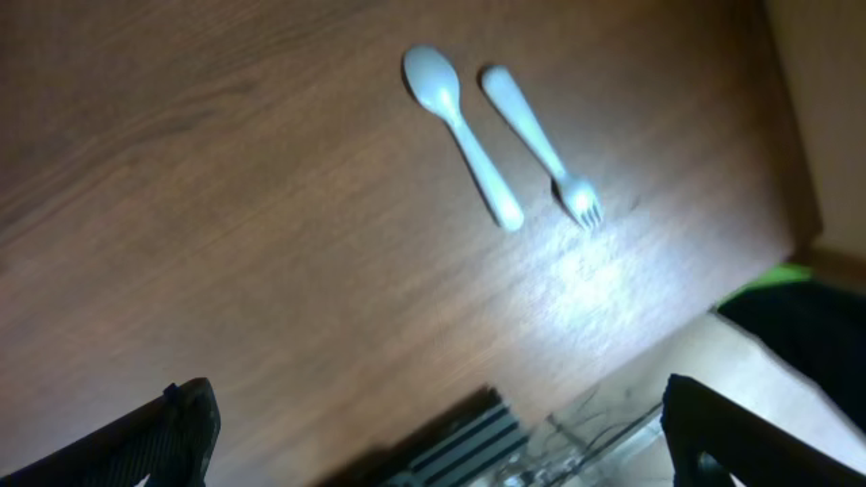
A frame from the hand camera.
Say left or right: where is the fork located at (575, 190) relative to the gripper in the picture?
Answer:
right
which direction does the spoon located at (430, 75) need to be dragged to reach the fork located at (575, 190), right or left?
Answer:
right
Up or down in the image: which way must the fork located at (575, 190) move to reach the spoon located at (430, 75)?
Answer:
up
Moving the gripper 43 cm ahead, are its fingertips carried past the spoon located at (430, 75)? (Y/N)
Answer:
Y
